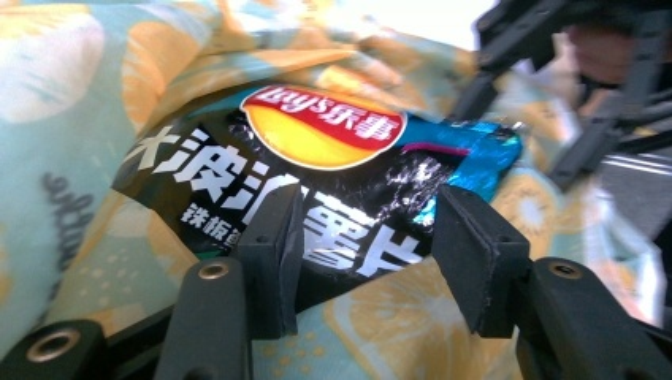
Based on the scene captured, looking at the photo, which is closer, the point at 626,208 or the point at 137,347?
the point at 137,347

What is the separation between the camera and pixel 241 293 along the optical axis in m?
0.060

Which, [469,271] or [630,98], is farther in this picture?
[630,98]

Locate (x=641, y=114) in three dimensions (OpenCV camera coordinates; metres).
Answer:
(0.128, -0.032, 0.144)

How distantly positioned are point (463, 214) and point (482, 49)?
145 mm

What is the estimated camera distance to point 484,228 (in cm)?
7.3

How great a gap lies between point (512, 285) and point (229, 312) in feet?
0.178

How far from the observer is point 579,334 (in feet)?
0.164

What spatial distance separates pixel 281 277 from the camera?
0.074 m

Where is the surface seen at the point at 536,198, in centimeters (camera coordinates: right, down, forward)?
(9.1, 0.4, 15.6)

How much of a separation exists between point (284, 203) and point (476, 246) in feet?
0.157

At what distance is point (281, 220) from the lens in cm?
8.1

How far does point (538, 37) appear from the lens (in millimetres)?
181

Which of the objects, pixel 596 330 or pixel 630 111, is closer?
pixel 596 330

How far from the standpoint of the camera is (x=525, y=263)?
6.8 centimetres

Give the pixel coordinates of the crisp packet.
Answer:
(317, 190)

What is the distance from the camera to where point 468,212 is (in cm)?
8.2
